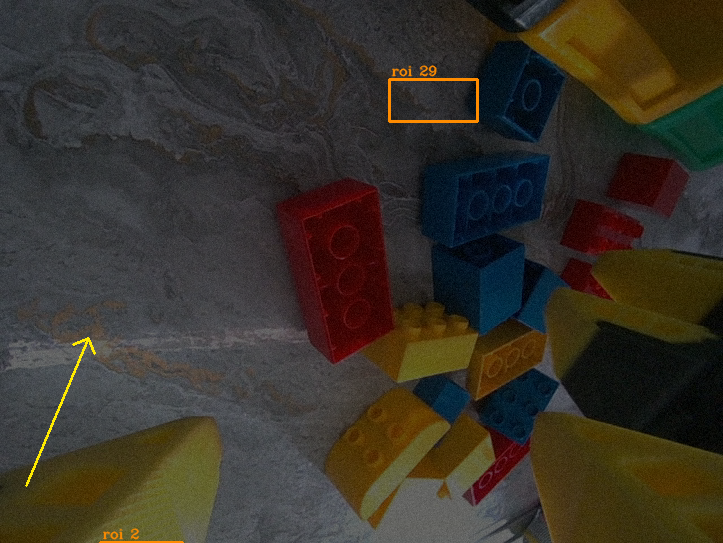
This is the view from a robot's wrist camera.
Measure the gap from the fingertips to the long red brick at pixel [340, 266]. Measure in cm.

8.0cm

